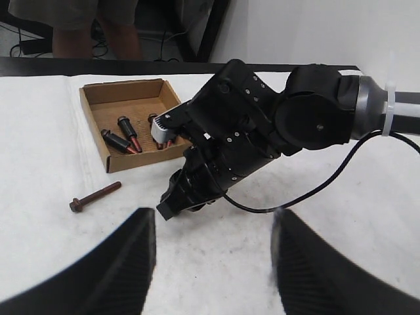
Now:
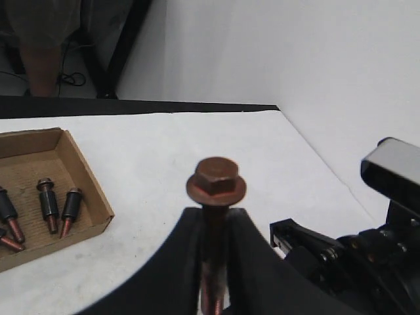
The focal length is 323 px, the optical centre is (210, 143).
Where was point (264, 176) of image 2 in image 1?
hidden
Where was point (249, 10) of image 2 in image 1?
out of view
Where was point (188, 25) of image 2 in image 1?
[269, 0]
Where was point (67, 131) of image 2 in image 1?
[166, 81]
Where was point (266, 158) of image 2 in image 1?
hidden
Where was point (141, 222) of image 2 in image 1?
hidden
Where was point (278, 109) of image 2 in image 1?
[358, 68]
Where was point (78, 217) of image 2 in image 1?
[176, 141]
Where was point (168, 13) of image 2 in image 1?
out of view
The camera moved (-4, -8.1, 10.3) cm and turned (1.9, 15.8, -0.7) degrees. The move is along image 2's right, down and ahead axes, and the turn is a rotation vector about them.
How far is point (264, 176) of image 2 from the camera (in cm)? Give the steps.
Same point in image 1: hidden, so can't triangulate
Depth ≈ 67.6 cm
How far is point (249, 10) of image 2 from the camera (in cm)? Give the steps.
Same point in image 1: out of view, so can't triangulate
Depth ≈ 97.4 cm
